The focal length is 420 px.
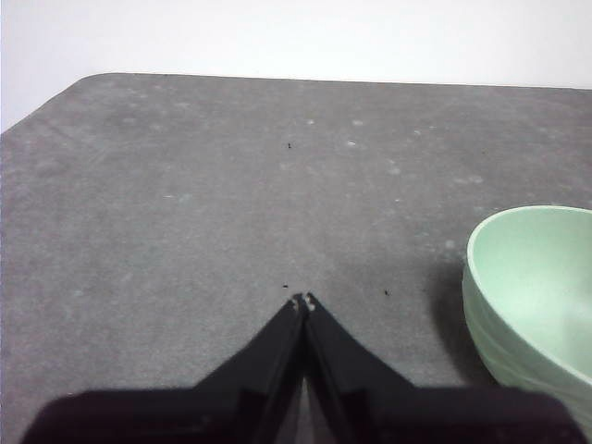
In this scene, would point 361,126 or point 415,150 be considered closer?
point 415,150

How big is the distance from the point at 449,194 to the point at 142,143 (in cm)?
35.4

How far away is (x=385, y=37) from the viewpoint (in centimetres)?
72.7

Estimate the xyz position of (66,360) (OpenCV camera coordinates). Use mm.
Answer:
(-138, 80, 247)

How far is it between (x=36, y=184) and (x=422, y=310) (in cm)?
37.7

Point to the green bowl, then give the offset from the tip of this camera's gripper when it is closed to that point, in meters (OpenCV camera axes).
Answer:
[536, 296], offset (0.156, 0.022, 0.149)

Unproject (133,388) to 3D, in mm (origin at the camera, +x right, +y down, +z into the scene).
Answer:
(-94, 92, 234)

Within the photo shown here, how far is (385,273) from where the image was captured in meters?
0.33

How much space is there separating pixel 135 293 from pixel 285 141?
29.7 cm

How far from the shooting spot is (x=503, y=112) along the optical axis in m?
0.65

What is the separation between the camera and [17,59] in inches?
27.63

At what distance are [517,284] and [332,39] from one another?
580 mm

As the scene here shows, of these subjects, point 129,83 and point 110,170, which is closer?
point 110,170

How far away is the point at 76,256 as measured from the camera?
324mm

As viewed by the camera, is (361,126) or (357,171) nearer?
(357,171)

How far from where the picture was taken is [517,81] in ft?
2.56

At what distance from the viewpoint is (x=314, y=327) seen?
0.11 metres

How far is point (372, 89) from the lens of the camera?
28.67 inches
